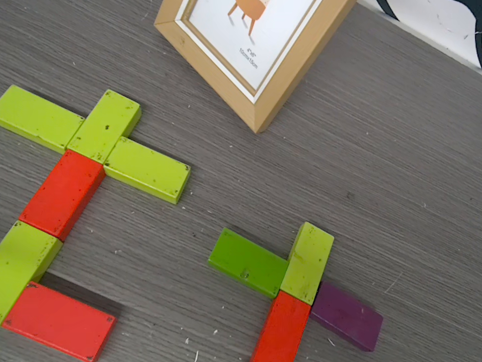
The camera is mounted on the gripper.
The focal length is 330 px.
To grasp the purple block @ (340, 313), what opening width is needed? Tell me briefly.
I'd estimate 3.0 cm.
Now find how far the purple block @ (340, 313) is from the red block @ (49, 317). Tell me briefly.
It comes to 20.5 cm.
real length of the purple block @ (340, 313)? Tell me briefly.
5.9 cm.
